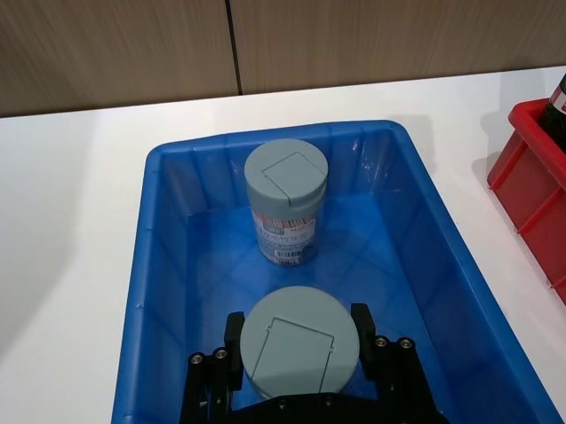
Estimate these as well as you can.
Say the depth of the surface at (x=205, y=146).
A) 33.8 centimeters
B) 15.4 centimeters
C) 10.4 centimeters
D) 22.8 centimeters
D) 22.8 centimeters
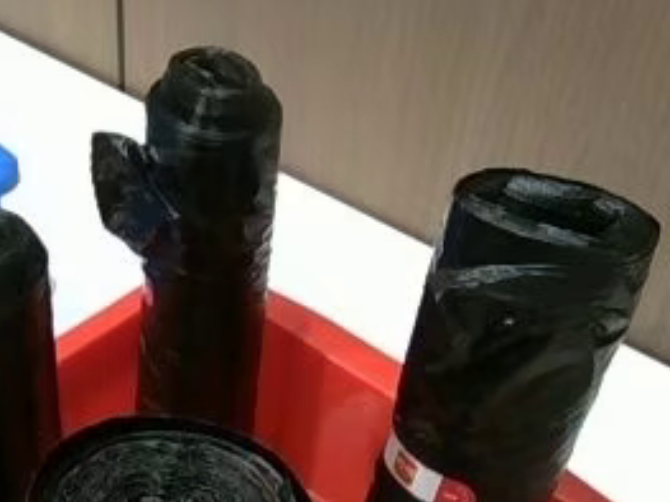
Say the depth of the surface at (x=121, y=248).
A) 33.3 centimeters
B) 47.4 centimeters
B) 47.4 centimeters
